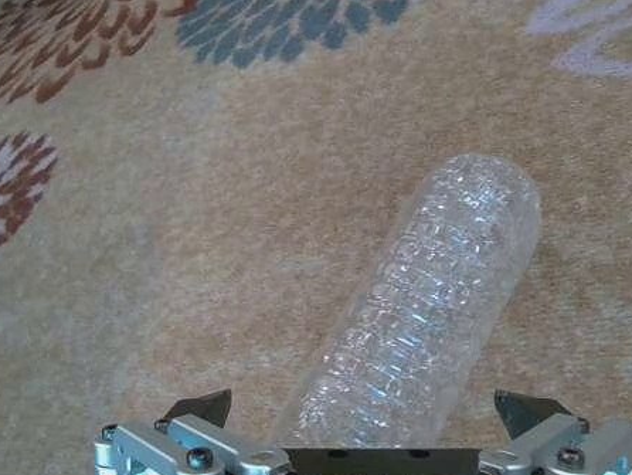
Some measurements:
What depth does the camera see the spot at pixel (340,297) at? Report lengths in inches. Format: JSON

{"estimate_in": 12.6}

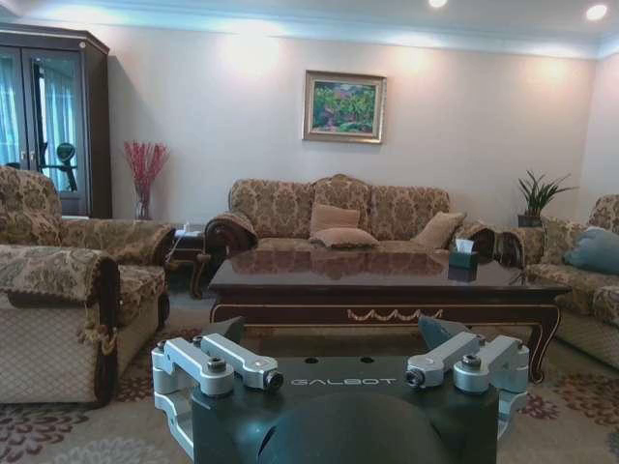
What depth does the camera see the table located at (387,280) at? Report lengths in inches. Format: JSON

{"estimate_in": 71.9}

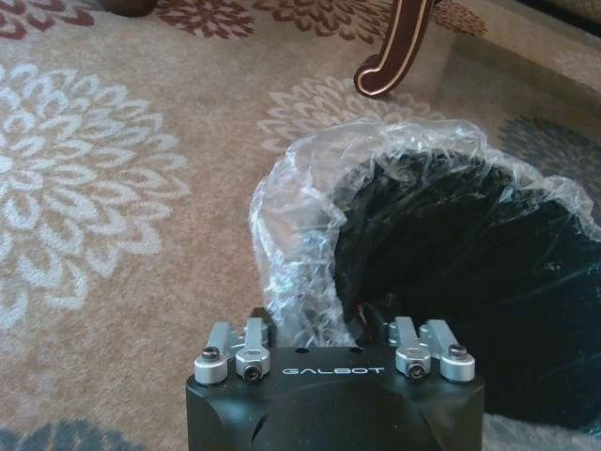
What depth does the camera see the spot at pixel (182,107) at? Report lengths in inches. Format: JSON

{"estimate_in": 24.7}

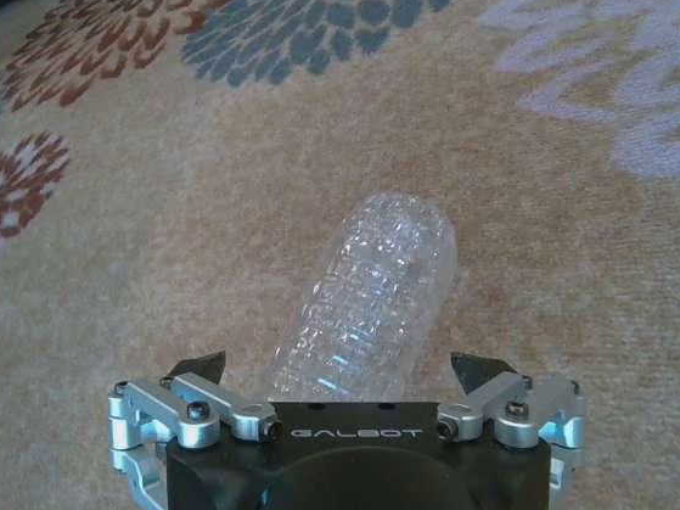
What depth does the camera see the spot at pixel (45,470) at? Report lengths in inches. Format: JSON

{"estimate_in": 11.4}

